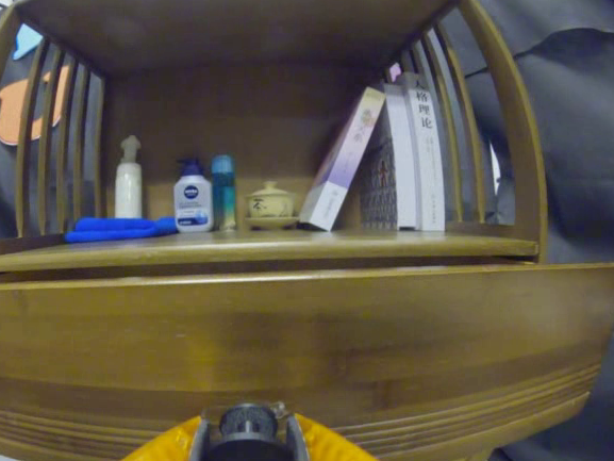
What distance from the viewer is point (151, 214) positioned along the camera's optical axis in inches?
21.80

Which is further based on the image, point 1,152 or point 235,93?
point 1,152

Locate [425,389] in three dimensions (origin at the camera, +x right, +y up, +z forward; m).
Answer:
(0.061, -0.084, 0.143)

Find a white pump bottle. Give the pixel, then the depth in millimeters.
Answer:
(129, 179), 500 millimeters

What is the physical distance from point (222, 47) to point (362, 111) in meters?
0.28

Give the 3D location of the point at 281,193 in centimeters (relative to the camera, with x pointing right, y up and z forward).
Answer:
(-3.6, 6.3, 50.3)

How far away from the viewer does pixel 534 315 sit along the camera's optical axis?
15.3cm

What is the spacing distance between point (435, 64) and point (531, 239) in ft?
1.03

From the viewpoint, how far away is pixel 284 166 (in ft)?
1.93

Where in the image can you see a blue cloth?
[121,228]

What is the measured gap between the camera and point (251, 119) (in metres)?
0.58

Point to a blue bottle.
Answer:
(223, 191)

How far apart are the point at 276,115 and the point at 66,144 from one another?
354 millimetres

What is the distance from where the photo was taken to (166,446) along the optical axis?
8.8 cm

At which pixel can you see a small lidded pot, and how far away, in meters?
(270, 203), 0.503 meters

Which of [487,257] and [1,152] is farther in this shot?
[1,152]

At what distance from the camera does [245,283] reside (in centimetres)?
13.1

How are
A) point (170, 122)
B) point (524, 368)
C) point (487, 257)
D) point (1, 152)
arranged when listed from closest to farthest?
1. point (524, 368)
2. point (487, 257)
3. point (170, 122)
4. point (1, 152)

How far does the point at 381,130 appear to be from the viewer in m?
0.48

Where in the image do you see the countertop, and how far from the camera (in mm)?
(254, 248), 242 mm

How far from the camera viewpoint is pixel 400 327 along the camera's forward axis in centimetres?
14.0

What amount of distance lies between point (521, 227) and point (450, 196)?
148mm
